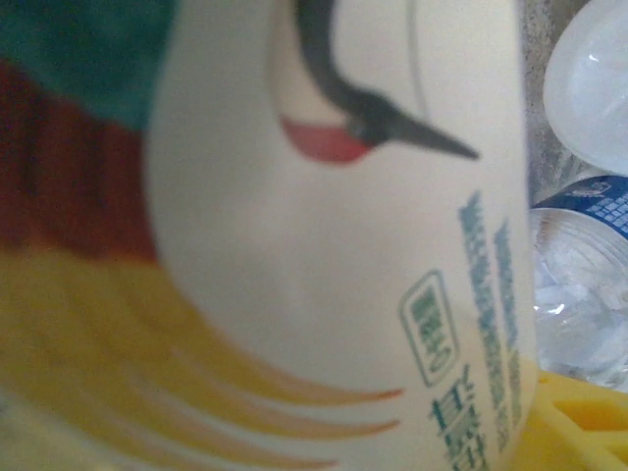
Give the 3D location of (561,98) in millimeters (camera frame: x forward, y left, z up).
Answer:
(114, -73, 41)

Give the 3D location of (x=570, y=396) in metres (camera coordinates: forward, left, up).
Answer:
(0.069, -0.046, -0.029)

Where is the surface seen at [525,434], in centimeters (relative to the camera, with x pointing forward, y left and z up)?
(6.6, -3.6, -3.4)

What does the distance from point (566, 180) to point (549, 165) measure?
1.6 centimetres

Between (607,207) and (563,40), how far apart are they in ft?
0.188

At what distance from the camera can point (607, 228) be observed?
0.121 metres

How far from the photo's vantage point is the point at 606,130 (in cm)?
10.8

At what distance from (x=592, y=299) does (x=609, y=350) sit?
0.018 m

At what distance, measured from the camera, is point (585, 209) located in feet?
0.422

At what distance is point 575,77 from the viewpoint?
0.110 metres

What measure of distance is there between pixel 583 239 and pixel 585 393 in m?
0.071

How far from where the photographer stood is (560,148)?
0.527 ft

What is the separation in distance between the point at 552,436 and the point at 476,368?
0.017 meters

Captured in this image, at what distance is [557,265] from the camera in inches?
5.02

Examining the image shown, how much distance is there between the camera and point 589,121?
0.362 ft

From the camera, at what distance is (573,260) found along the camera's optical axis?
0.124 metres

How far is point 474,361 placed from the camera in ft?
0.190
